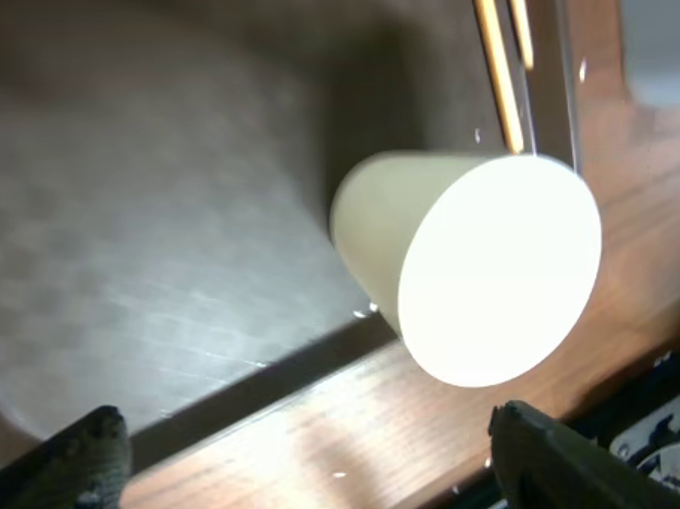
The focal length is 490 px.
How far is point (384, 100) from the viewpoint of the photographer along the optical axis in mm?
211

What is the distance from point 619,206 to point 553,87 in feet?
0.305

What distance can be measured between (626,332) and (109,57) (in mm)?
335

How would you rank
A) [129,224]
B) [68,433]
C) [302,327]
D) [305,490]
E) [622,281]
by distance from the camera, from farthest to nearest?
[622,281] → [305,490] → [302,327] → [129,224] → [68,433]

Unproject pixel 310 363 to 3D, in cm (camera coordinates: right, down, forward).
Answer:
(-1.5, 5.3, 23.7)

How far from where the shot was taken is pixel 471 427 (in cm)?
29.9

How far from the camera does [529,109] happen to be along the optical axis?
0.237 meters

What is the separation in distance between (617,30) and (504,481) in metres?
0.245

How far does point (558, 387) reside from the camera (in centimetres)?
31.8

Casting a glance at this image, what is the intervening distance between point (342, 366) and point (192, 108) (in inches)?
5.46

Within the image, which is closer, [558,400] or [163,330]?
[163,330]

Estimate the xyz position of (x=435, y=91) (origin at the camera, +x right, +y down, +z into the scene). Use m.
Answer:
(0.042, -0.072, 0.219)

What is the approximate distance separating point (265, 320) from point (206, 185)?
0.221 ft

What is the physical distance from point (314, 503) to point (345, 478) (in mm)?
22

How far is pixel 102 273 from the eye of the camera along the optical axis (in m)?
0.187

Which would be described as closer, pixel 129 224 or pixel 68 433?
pixel 68 433

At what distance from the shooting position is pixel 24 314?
18.0 cm

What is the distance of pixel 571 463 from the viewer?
68 millimetres

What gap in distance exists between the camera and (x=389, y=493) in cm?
29.0

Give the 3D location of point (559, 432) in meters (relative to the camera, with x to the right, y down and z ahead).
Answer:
(0.034, 0.027, 0.077)

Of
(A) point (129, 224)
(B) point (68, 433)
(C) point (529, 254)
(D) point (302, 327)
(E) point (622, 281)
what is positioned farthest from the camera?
(E) point (622, 281)

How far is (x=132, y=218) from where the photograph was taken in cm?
18.5
